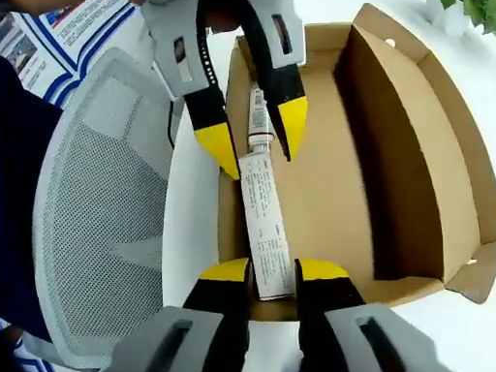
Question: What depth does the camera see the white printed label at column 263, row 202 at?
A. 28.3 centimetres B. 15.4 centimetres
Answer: B

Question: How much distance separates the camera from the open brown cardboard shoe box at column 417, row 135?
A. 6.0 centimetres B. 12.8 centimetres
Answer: B

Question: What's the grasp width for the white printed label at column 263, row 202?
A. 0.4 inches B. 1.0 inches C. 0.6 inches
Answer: B

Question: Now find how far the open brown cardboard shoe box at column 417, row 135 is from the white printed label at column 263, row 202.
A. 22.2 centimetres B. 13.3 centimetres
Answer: B

